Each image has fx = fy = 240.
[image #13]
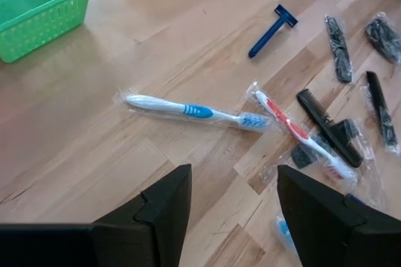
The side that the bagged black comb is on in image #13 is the right.
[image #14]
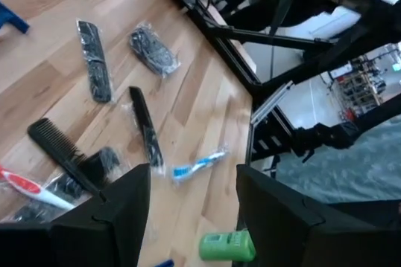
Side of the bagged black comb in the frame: left.
